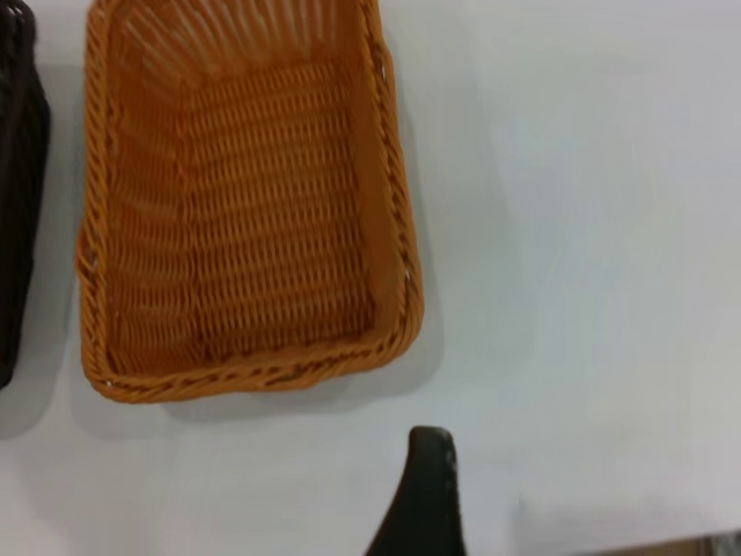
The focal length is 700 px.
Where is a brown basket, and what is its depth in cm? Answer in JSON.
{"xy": [248, 261], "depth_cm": 48.4}
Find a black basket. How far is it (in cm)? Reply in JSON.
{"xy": [24, 109], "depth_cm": 49.1}
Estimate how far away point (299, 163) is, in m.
0.50
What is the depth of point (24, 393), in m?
0.48
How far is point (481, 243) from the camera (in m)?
0.47
